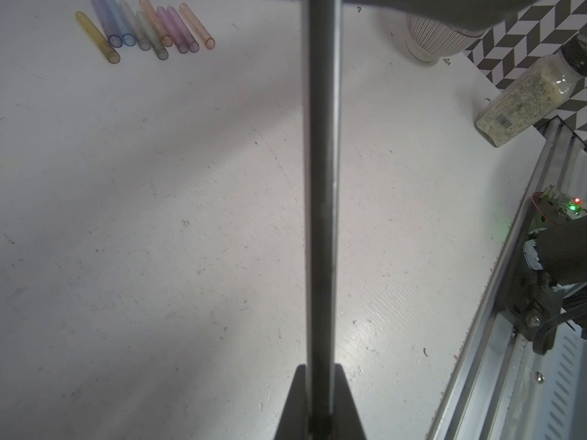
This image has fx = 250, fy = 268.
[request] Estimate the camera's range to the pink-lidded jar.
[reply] I don't see the pink-lidded jar anywhere in the frame.
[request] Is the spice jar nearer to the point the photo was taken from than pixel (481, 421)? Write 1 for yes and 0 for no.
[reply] 0
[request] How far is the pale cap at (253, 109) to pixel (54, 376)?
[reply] This image doesn't seem to have a pale cap in it.
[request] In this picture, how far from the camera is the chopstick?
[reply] I don't see a chopstick.
